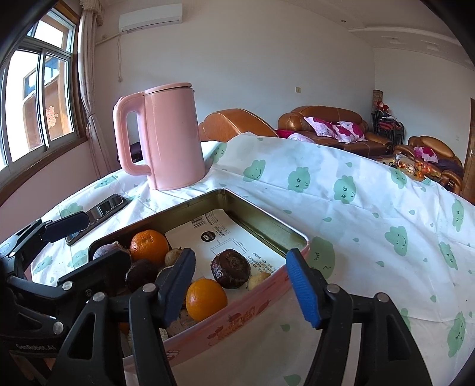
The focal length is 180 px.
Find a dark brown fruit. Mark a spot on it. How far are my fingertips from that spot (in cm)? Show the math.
Where the fingertips would meet: pixel (241, 254), depth ≈ 12.9 cm
Dark brown fruit: pixel (230, 267), depth ≈ 16.2 cm
Ahead = object depth - fingertip depth = 16.2 - 12.9 = 3.3 cm
Right of the fingertips ≈ -1.0 cm
Down from the fingertips ≈ 2.1 cm
Total distance = √(ahead² + right² + down²) = √(3.3² + (-1.0)² + 2.1²) = 4.0 cm
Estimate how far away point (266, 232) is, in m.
0.216
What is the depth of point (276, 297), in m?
0.148
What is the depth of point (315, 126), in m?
2.110
